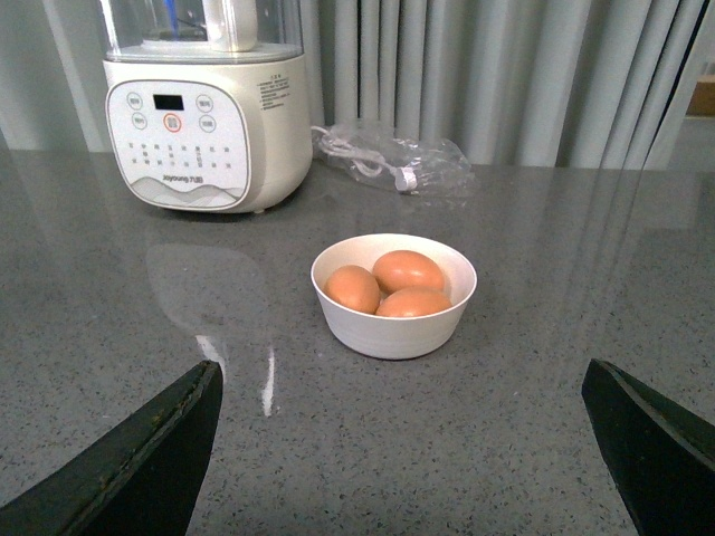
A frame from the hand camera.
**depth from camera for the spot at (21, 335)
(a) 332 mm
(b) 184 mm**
a

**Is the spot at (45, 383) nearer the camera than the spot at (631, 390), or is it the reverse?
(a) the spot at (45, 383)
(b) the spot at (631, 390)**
b

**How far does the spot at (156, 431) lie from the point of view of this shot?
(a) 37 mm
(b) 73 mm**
b

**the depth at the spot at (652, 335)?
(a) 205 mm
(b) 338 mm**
b

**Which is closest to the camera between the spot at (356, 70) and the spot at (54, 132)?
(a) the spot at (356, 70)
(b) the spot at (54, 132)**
a

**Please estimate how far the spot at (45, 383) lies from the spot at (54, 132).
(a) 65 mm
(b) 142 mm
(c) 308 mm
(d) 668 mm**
d

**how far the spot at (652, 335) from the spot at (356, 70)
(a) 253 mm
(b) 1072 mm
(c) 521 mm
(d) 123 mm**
c

